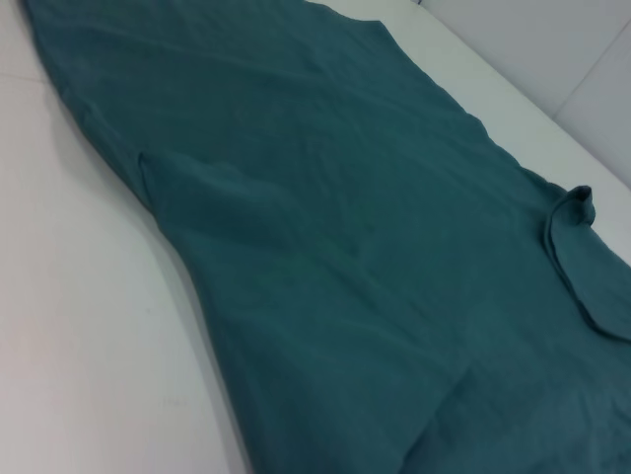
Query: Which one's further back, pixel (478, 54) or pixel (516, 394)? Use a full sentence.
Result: Out of pixel (478, 54) and pixel (516, 394), the one further from the camera is pixel (478, 54).
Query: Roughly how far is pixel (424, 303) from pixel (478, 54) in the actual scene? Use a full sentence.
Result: The actual distance between pixel (424, 303) and pixel (478, 54) is close to 33.1 inches.
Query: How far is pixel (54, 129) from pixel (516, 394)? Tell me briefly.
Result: Straight-line distance, pixel (54, 129) to pixel (516, 394): 11.6 inches.
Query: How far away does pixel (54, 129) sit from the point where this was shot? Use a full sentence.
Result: The distance between the camera and pixel (54, 129) comes out to 13.0 inches.
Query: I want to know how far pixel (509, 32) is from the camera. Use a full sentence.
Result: Relative to the camera, pixel (509, 32) sits at a depth of 41.4 inches.
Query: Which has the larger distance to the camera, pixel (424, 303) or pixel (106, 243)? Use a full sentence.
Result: Of pixel (424, 303) and pixel (106, 243), the more distant from the viewpoint is pixel (424, 303).
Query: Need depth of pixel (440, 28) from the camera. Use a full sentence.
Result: Seen from the camera, pixel (440, 28) lies at a depth of 43.6 inches.
